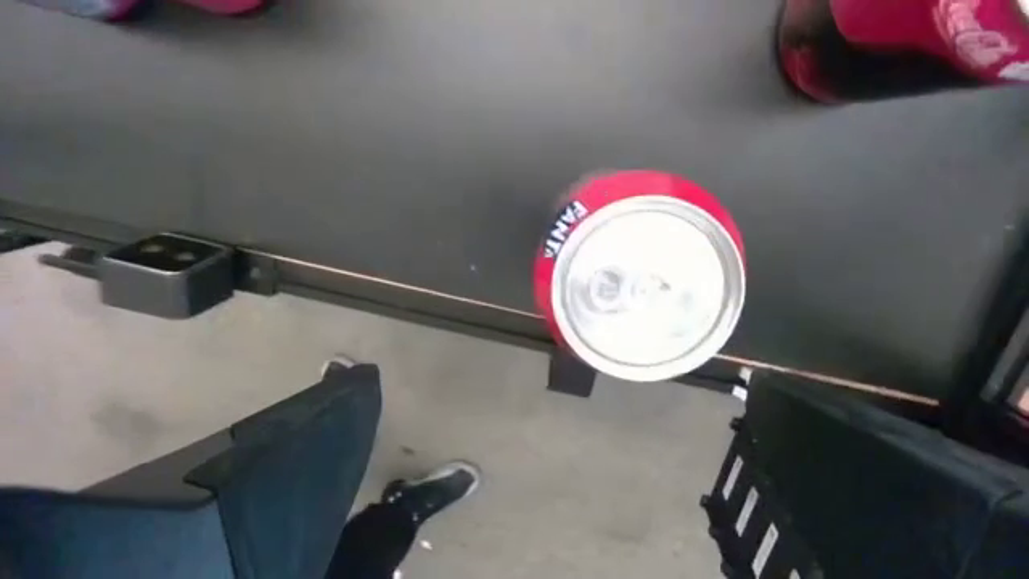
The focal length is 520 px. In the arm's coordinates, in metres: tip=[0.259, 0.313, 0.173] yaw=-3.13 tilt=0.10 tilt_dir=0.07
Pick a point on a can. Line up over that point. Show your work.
Can: pixel (640, 271)
Going straight down, the gripper lands at: (571, 295)
Offset right in the picture ≈ 0.020 m
Offset up in the picture ≈ 0.008 m
Picture right, in the arm's axes = (cos(yaw), sin(yaw)) = (cos(-3.13), sin(-3.13)) = (-1.000, -0.012)
Picture up, in the arm's axes = (-sin(yaw), cos(yaw)) = (0.012, -1.000)
Move = offset right * picture right + offset up * picture up = 0.020 * (-1.000, -0.012) + 0.008 * (0.012, -1.000) = (-0.020, -0.008) m
New position = tip + move = (0.259, 0.313) + (-0.020, -0.008) = (0.239, 0.305) m
Distance to move = sqrt((-0.020)^2 + (-0.008)^2) = 0.022 m
Lined up already (within 0.02 m)? 0.022 >= 0.02, so no
